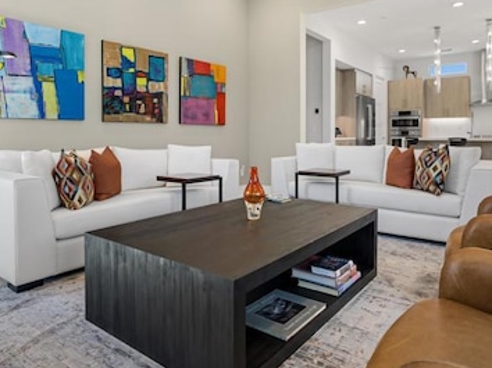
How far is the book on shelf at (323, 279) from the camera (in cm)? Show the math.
Edge pixels: (292, 275), (358, 273)
Actual span ≈ 38.1 cm
Span in the image = √((358 − 292)² + (275 − 273)²) = 66 px
Focal length ≈ 390 px
Distance from the camera = focal length × actual span / span in the image = 390 × 38.1 / 66 = 225.1 cm
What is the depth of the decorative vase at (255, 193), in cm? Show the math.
Edge pixels: (254, 166), (254, 220)
Actual span ≈ 33.3 cm
Span in the image = 220 − 166 = 54 px
Distance from the camera = focal length × actual span / span in the image = 390 × 33.3 / 54 = 240.5 cm
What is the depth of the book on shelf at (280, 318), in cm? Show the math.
Edge pixels: (246, 325), (325, 304)
Actual span ≈ 40.4 cm
Span in the image = √((325 − 246)² + (325 − 304)²) = 82 px
Distance from the camera = focal length × actual span / span in the image = 390 × 40.4 / 82 = 192.1 cm
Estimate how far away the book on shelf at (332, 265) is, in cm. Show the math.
Edge pixels: (312, 260), (353, 267)
Actual span ≈ 23.8 cm
Span in the image = √((353 − 312)² + (267 − 260)²) = 42 px
Distance from the camera = focal length × actual span / span in the image = 390 × 23.8 / 42 = 221.0 cm
